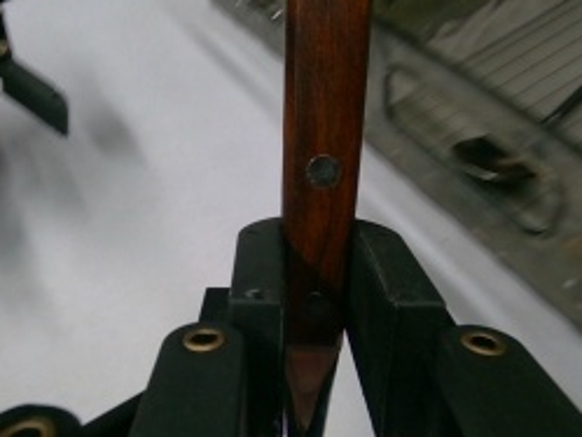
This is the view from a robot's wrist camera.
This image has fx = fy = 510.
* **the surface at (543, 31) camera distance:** 11 inches
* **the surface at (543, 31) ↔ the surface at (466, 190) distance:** 6 inches
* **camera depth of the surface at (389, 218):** 9 inches
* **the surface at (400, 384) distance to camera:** 3 inches
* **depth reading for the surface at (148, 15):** 15 inches
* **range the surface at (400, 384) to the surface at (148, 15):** 15 inches
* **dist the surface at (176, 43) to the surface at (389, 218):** 8 inches
